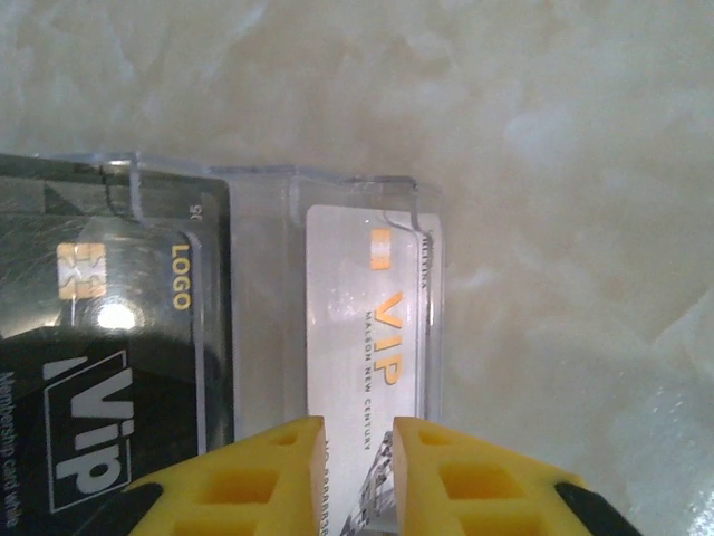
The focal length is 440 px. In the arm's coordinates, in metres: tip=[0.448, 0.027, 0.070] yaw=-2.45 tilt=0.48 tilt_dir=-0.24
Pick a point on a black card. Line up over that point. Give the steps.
Black card: at (102, 336)
Going straight down, the gripper lands at: (392, 390)
Offset right in the image ≈ -0.050 m
Offset up in the image ≈ 0.023 m
Image right, in the arm's axes = (cos(yaw), sin(yaw)) = (cos(-2.45), sin(-2.45)) = (-0.770, -0.638)
Image up, in the arm's axes = (-sin(yaw), cos(yaw)) = (0.638, -0.770)
Move = offset right × image right + offset up × image up = -0.050 × (-0.770, -0.638) + 0.023 × (0.638, -0.770) = (0.053, 0.014) m
Target = tip + move = (0.448, 0.027) + (0.053, 0.014) = (0.501, 0.041) m
Distance to move = √(0.053² + 0.014²) = 0.055 m
Already lined up (within 0.02 m)? 0.055 ≥ 0.02, so no
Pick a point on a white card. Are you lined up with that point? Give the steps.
White card: at (363, 324)
Going straight down, the gripper lands at: (392, 390)
Offset right in the image ≈ -0.006 m
Offset up in the image ≈ 0.021 m
Image right, in the arm's axes = (cos(yaw), sin(yaw)) = (cos(-2.45), sin(-2.45)) = (-0.770, -0.638)
Image up, in the arm's axes = (-sin(yaw), cos(yaw)) = (0.638, -0.770)
Move = offset right × image right + offset up × image up = -0.006 × (-0.770, -0.638) + 0.021 × (0.638, -0.770) = (0.018, -0.012) m
Target = tip + move = (0.448, 0.027) + (0.018, -0.012) = (0.466, 0.015) m
Distance to move = √(0.018² + (-0.012)²) = 0.022 m
Lined up (within 0.02 m)? 0.022 ≥ 0.02, so no
